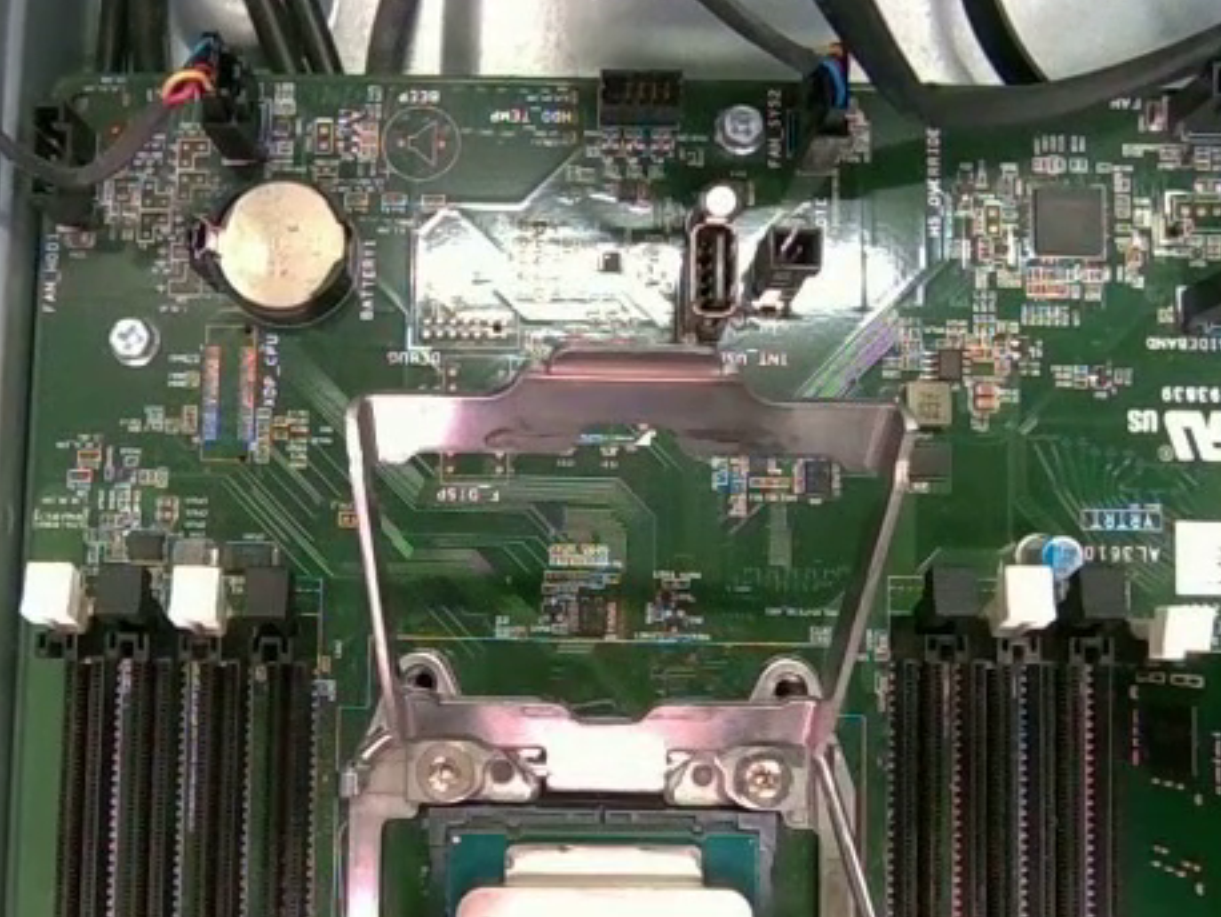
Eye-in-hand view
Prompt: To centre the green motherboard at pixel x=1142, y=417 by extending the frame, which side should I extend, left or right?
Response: right

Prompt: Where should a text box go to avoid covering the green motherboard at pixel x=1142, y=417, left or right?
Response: left

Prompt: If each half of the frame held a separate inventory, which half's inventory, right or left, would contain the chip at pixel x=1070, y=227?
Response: right

